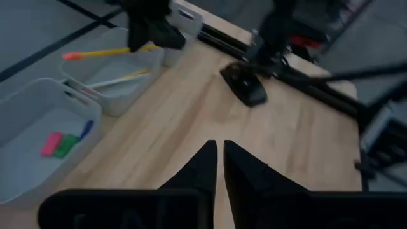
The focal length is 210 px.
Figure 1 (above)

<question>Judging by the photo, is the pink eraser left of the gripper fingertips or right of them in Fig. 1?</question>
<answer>left</answer>
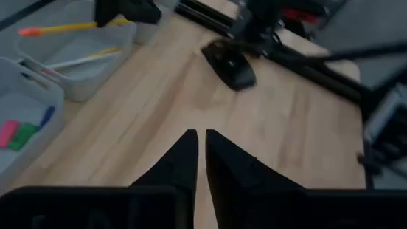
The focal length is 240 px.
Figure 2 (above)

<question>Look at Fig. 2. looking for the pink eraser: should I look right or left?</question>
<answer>left</answer>
